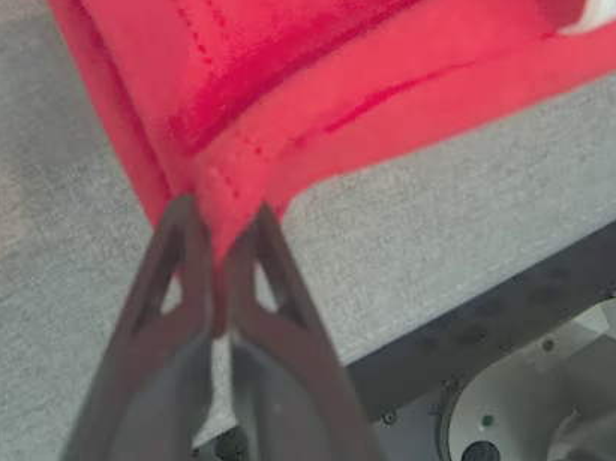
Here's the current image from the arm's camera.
Is the spot at pixel x=50, y=44 out past 8 cm from the camera? Answer: Yes.
Compare the depth of the spot at pixel x=378, y=288 and the spot at pixel x=143, y=169. Which is farther? Answer: The spot at pixel x=378, y=288.
If you measured straight from the spot at pixel x=17, y=121 to the spot at pixel x=550, y=145 with a ruler, what would you get (cm)? Answer: 15.4 cm.
Can you measure the spot at pixel x=50, y=44 to the spot at pixel x=24, y=267 (cm)? Answer: 5.4 cm.
Compute the depth of the spot at pixel x=24, y=267 in camera coordinates. Measure in cm. Answer: 17.6 cm.
Of the spot at pixel x=17, y=389 and the spot at pixel x=550, y=145, which one is farther from the camera? Answer: The spot at pixel x=550, y=145.
